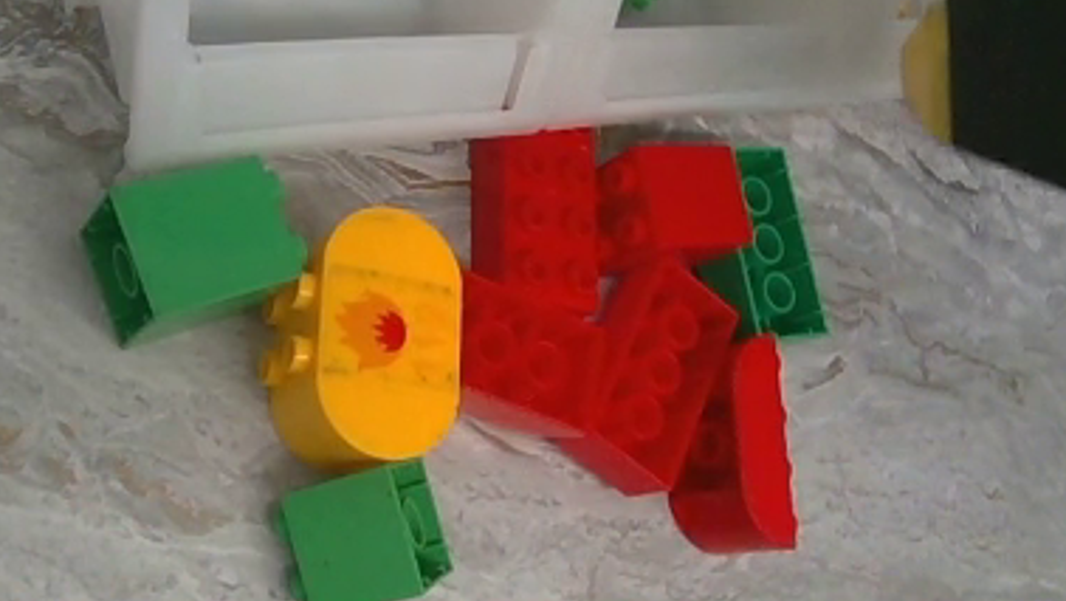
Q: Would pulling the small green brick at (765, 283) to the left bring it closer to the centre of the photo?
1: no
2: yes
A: 2: yes
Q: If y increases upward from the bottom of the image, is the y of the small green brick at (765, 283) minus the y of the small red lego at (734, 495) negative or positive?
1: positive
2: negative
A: 1: positive
